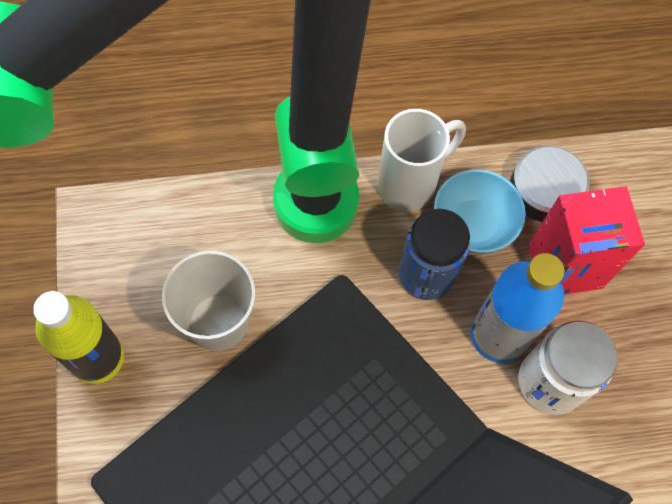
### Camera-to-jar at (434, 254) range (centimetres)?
83.8 cm from the camera.

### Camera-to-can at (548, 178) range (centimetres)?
96.4 cm from the camera.

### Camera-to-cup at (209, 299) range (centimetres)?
93.4 cm from the camera.

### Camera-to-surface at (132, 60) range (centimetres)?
199.4 cm from the camera.

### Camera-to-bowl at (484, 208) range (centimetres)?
98.3 cm from the camera.

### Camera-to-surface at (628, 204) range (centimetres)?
84.6 cm from the camera.

